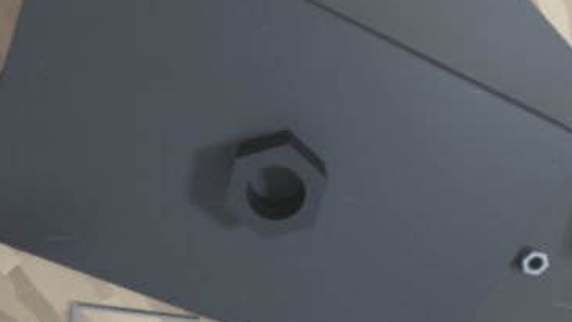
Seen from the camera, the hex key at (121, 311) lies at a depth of 31.1 centimetres.
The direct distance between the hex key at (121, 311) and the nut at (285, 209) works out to 12.9 centimetres.
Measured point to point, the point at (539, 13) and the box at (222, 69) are 14.9 centimetres apart.
